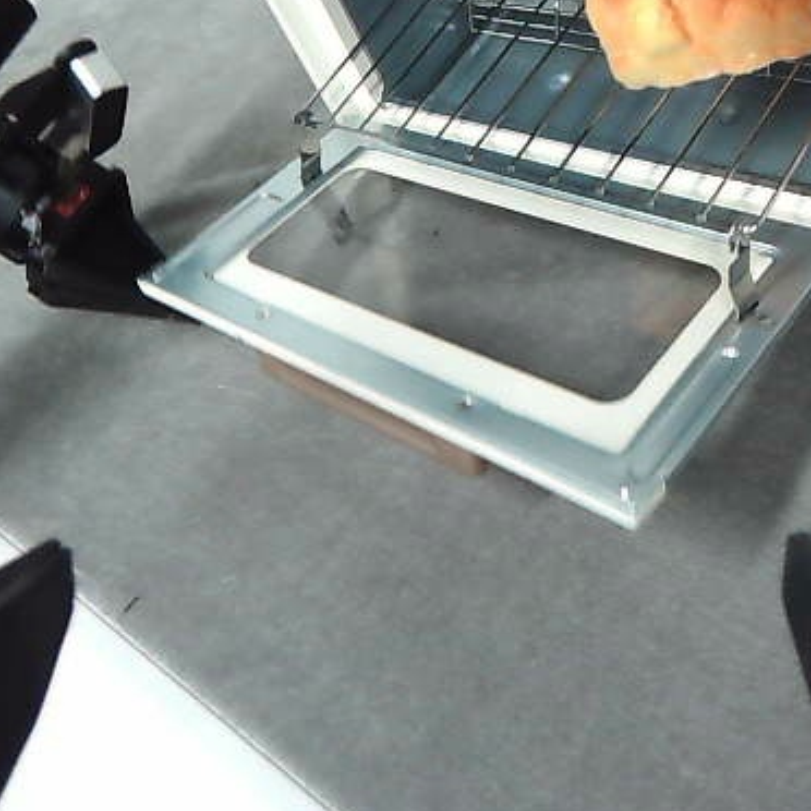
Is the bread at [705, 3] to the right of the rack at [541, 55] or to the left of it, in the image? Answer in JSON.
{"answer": "right"}
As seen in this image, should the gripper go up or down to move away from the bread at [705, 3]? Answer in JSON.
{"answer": "down"}
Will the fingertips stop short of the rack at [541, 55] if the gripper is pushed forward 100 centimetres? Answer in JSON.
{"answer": false}
